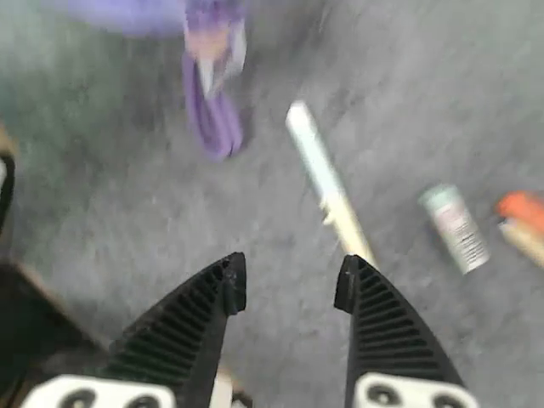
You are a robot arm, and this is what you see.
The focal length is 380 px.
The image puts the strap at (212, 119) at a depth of 23.5 cm.
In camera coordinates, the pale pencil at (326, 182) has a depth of 24.5 cm.
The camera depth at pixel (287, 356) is 27.2 cm.
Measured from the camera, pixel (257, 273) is 25.7 cm away.
